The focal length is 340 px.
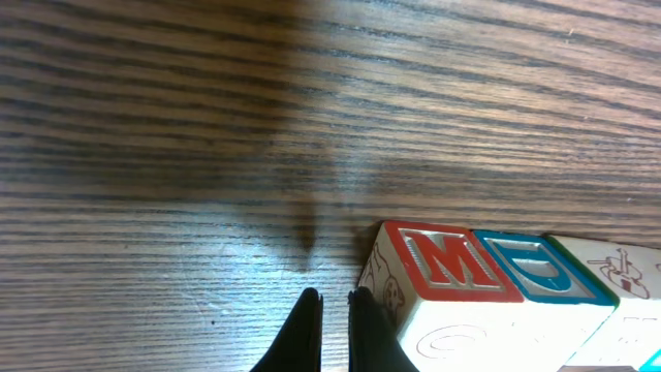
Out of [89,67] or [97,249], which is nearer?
[89,67]

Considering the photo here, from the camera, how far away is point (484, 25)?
0.075m

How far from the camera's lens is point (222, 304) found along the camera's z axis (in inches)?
4.15

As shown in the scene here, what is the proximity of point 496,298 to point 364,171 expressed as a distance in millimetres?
45

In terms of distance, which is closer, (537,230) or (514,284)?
(514,284)

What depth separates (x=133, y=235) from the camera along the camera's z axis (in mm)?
87

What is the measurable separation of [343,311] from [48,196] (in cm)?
9.0

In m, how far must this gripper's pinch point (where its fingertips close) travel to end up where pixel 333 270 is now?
0.013

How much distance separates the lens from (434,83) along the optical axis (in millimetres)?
80

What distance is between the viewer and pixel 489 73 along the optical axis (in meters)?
0.081

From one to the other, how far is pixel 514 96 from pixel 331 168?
0.051m

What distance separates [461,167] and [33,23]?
3.93 inches

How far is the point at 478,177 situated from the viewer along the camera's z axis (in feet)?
0.316

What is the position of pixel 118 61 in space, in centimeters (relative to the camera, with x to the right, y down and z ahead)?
(-4.3, -2.5, 6.7)

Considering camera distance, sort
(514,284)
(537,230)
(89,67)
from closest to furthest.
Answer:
(89,67)
(514,284)
(537,230)

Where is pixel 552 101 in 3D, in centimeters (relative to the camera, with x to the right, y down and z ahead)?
(5.8, -2.2, 8.8)

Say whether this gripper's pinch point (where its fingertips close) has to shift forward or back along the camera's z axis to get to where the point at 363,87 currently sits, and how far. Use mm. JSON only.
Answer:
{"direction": "back", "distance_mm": 18}

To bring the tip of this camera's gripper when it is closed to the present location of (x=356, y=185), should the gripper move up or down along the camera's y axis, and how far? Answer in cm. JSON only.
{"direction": "up", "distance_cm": 3.4}

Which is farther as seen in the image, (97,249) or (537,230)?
(537,230)

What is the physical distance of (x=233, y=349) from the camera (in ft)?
0.385

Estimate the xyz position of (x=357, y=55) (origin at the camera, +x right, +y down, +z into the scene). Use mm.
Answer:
(6, -29, 74)

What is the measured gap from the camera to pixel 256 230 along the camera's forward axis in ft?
0.306

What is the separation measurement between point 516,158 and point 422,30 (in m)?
0.047

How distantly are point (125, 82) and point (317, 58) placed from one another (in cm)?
4.0

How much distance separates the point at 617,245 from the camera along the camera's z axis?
120 millimetres

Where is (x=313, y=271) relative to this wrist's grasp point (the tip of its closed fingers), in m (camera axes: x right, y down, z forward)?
(-0.005, -0.007, 0.009)

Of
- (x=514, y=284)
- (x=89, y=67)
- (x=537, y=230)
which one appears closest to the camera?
(x=89, y=67)
